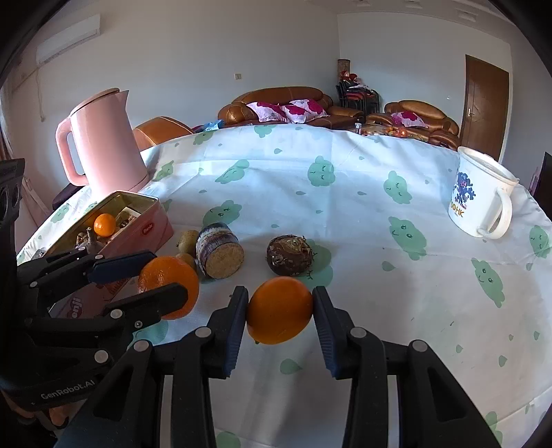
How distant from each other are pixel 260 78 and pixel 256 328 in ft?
10.857

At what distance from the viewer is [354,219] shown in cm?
23.0

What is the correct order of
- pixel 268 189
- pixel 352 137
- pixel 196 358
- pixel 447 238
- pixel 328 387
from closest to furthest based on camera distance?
pixel 196 358
pixel 328 387
pixel 447 238
pixel 268 189
pixel 352 137

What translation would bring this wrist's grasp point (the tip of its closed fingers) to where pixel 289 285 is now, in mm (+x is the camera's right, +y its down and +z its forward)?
(5, -11, -18)

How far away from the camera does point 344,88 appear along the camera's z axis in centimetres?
311.7

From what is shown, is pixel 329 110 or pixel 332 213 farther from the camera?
pixel 329 110

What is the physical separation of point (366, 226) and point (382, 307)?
101 millimetres

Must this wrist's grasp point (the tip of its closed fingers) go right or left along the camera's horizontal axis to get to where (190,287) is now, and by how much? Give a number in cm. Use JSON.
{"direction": "left", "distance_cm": 6.0}

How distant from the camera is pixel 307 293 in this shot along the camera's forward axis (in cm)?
11.1

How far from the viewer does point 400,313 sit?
0.456ft

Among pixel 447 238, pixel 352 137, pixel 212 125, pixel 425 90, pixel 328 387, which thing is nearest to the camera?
pixel 328 387

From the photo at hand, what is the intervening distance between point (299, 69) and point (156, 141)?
9.782 ft

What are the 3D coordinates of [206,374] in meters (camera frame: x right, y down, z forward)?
(-0.026, 0.049, 0.061)

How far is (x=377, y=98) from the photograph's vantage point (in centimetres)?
304.7

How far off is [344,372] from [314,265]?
0.124 meters

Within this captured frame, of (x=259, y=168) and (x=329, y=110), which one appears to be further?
(x=329, y=110)

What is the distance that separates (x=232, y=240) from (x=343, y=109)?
139.73 inches

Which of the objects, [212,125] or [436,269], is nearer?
[436,269]

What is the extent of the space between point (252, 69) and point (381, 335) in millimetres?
3265

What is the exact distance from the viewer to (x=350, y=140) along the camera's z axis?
317 millimetres

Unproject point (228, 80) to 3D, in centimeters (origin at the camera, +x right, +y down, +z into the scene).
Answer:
(-65.9, -205.3, 216.1)

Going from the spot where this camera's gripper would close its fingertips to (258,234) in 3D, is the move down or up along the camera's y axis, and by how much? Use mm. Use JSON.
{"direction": "up", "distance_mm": 39}

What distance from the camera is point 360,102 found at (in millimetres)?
2998

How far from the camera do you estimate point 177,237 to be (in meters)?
0.231

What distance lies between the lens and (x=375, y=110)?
3.167 m

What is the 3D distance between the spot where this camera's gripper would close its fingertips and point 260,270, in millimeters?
60

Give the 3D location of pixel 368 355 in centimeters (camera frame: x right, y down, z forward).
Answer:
(3.2, 4.2, 6.2)
